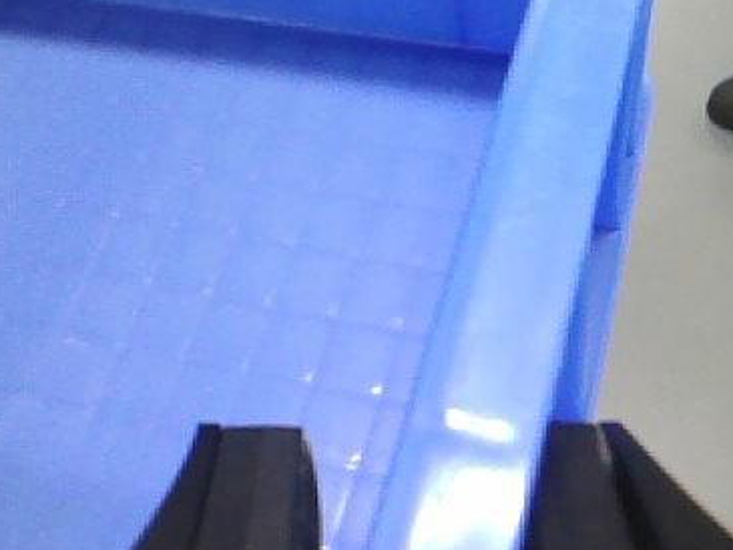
Q1. Which has the larger depth value, the spot at (89, 163) or the spot at (378, 546)?
1) the spot at (378, 546)
2) the spot at (89, 163)
A1. 2

Q2. Check whether the spot at (446, 27) lies at a greater depth than the spot at (334, 402).
1) Yes
2) No
A2. 1

Q3. Compute the depth of the spot at (103, 276) in camera coordinates.
1) 79 mm
2) 321 mm
3) 159 mm
4) 39 mm
A3. 2

Q4. camera to the spot at (384, 137) distance pls
1) 35 mm
2) 160 mm
3) 75 mm
4) 340 mm
A4. 4

Q5. What distance separates the spot at (466, 420) from the camera?
1) 176 mm
2) 110 mm
A5. 2

